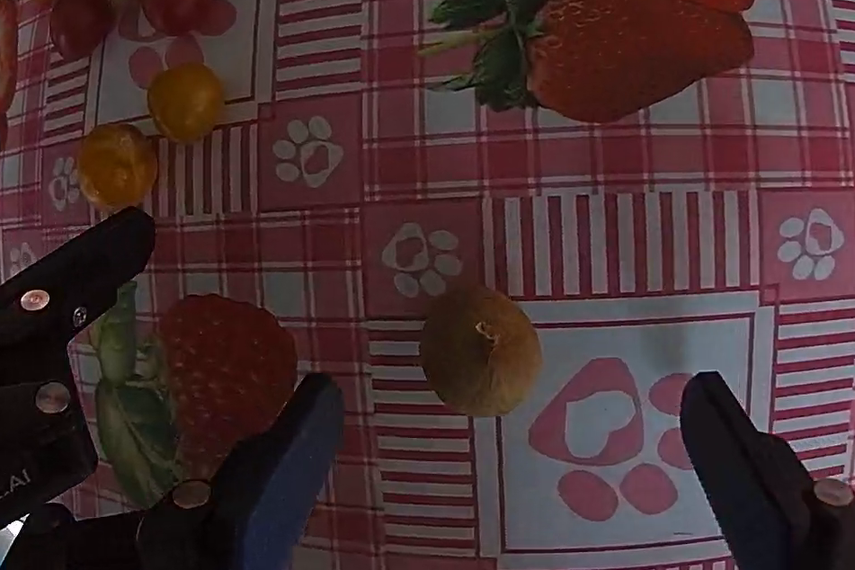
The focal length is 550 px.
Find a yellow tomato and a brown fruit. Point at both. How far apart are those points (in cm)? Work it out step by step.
Yellow tomato: at (187, 97), depth ≈ 11.7 cm
Brown fruit: at (481, 357), depth ≈ 11.2 cm
Difference in the image plane ≈ 9.5 cm
Depth difference = 11.7 − 11.2 = 0.5 cm
Distance = √(difference in the image plane² + depth difference²) = √(9.5² + 0.5²) = 9.5 cm
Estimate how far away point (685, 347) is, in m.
0.12
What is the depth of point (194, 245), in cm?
13.3
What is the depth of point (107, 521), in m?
0.06
